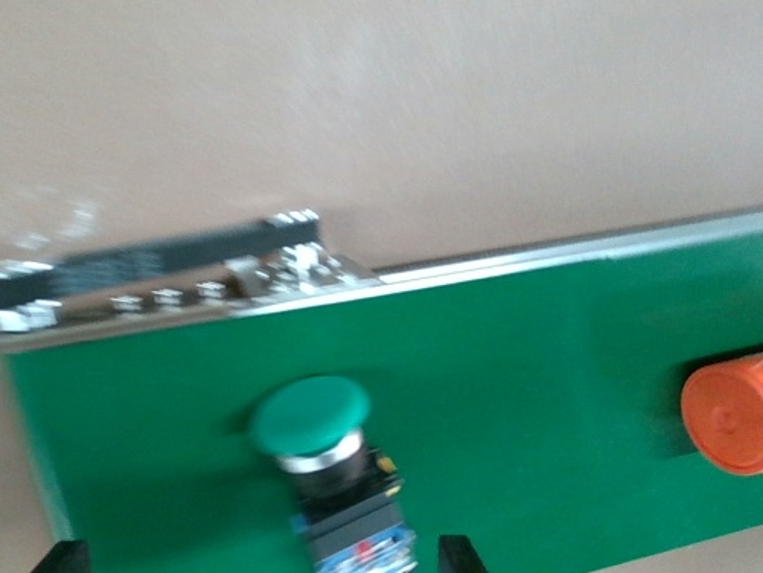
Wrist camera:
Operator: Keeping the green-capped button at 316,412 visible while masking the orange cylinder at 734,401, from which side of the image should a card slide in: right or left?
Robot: right
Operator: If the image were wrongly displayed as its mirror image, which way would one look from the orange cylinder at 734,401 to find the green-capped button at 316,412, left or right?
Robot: right
